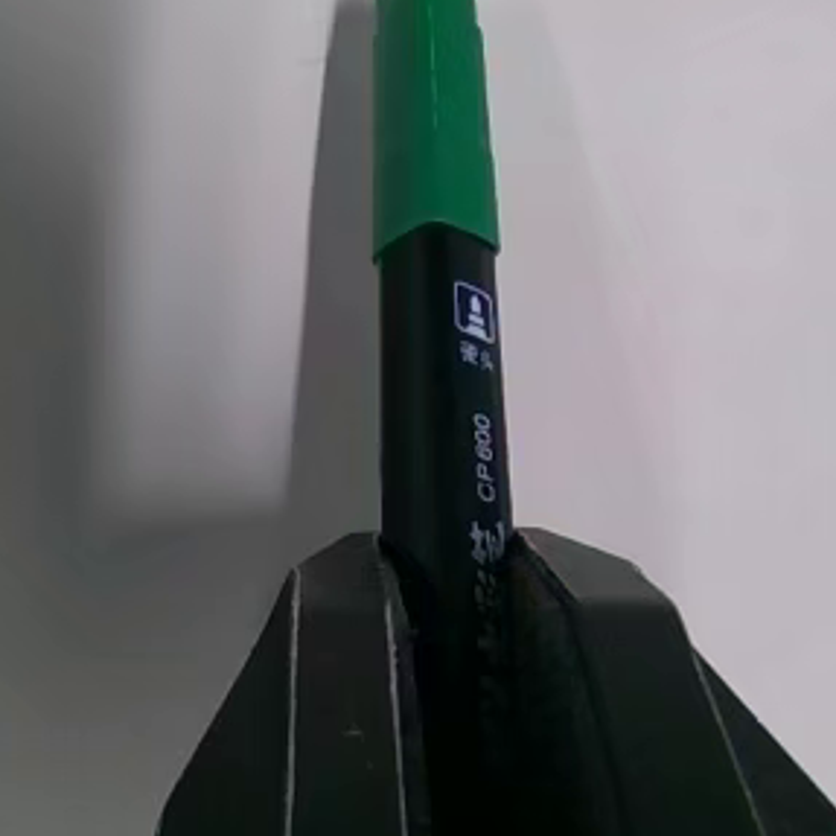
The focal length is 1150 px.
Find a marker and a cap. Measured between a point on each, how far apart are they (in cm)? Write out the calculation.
Marker: pixel (461, 519), depth: about 9.1 cm
Cap: pixel (432, 109), depth: about 10.7 cm
Offset across the image: about 3.8 cm
Depth offset = 10.7 - 9.1 = 1.6 cm
Total distance = sqrt(offset across the image^2 + depth offset^2) = sqrt(3.8^2 + 1.6^2) = 4.1 cm
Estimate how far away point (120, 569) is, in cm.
11.2
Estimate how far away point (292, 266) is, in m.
0.12
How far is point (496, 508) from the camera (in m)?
0.09
